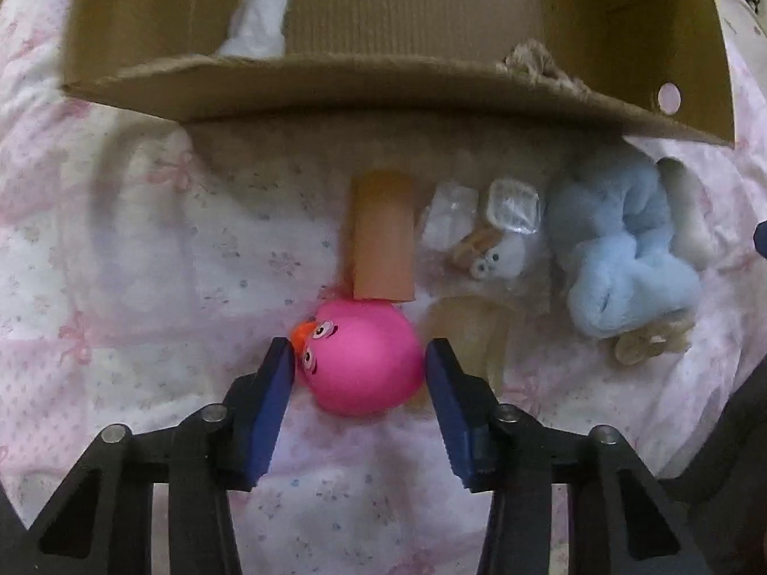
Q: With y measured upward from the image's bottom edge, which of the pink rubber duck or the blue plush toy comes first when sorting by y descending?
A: the blue plush toy
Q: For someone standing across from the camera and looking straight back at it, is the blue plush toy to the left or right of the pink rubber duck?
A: left
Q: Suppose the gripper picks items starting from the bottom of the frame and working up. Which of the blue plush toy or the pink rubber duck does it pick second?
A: the blue plush toy
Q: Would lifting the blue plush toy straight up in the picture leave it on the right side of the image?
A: yes
